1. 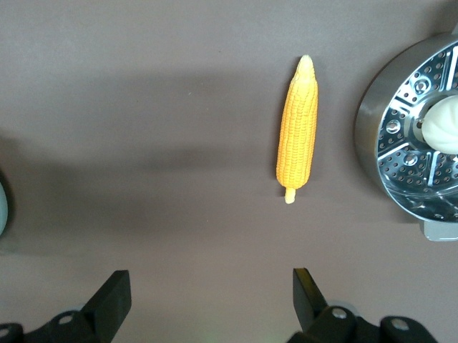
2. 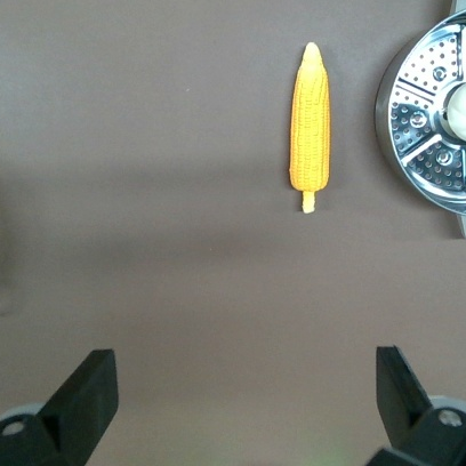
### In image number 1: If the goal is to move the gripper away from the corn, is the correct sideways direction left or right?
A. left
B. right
A

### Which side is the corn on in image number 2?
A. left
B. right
B

